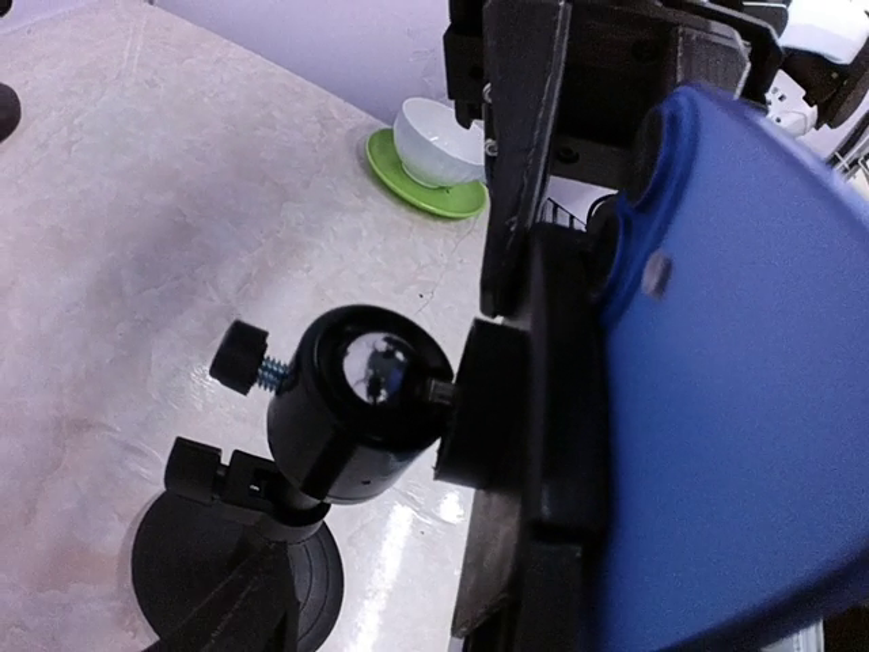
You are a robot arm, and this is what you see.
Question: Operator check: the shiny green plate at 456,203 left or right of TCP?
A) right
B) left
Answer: A)

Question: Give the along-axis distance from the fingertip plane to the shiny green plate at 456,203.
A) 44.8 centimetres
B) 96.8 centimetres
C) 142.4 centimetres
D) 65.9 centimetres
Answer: A)

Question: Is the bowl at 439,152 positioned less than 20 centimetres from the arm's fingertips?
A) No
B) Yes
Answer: A)

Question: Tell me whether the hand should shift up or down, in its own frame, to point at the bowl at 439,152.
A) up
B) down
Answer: A)

